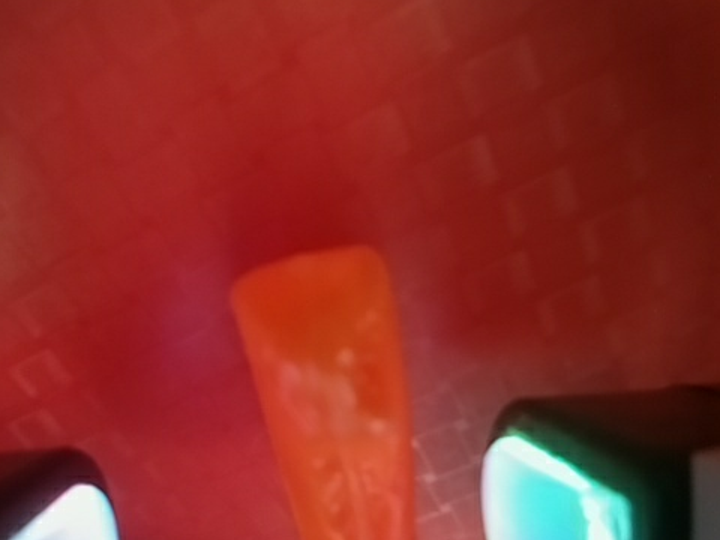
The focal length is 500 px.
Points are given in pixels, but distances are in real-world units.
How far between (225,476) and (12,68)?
0.067 metres

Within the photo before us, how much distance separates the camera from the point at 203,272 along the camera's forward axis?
0.224ft

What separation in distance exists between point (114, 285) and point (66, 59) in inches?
1.20

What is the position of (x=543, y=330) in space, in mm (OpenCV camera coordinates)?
(29, 9, 79)

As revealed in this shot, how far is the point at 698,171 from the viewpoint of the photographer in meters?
0.072

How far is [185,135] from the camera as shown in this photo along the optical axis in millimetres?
63

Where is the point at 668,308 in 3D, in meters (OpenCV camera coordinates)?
(0.049, 0.006, 0.080)

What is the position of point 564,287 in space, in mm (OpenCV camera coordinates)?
(31, 3, 77)

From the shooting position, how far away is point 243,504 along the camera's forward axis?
7.9cm

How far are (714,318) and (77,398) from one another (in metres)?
0.103

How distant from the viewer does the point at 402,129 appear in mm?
66

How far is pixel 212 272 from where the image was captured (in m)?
0.068

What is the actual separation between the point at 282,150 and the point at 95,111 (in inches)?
0.97

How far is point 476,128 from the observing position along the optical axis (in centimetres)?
6.8

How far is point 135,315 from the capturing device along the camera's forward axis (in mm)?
69

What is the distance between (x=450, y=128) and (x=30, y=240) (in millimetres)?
60

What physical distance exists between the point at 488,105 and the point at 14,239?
67 mm

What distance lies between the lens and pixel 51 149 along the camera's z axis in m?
0.061
